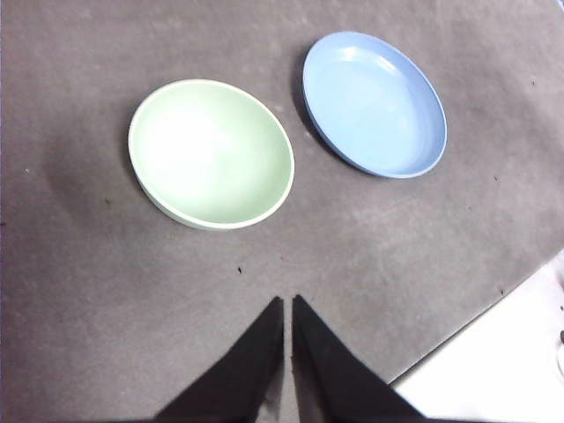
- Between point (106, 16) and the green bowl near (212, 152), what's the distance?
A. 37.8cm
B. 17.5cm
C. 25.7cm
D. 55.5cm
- B
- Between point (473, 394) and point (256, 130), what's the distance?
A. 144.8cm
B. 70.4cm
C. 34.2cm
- C
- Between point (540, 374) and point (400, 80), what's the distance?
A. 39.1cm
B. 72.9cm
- A
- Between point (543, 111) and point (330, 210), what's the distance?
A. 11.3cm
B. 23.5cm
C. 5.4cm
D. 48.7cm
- D
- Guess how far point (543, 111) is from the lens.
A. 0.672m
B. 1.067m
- A
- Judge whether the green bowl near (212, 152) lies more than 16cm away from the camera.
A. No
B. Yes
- B
